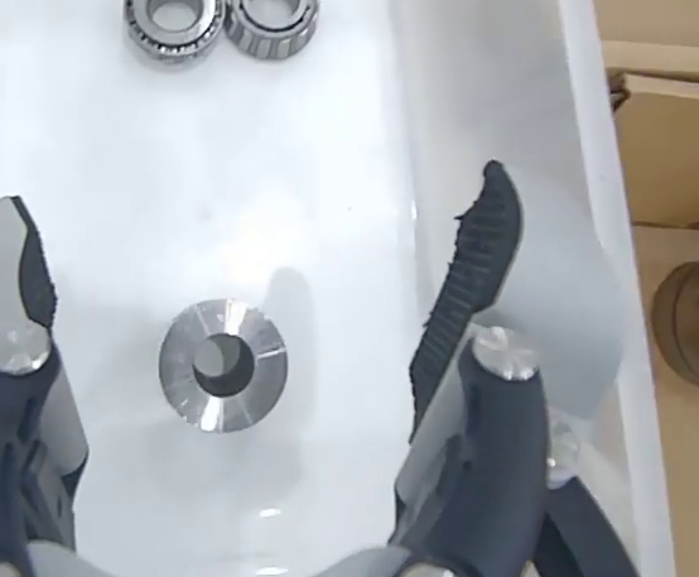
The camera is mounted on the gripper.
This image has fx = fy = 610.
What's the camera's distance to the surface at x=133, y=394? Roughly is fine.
0.22 meters

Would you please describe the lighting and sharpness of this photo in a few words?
Brightly lit, slightly soft focus

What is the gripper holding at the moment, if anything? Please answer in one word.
Nothing

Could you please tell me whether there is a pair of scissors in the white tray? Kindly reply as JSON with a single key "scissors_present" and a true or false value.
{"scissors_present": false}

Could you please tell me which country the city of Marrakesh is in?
Morocco

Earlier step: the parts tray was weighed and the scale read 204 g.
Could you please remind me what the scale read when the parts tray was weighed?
204 g

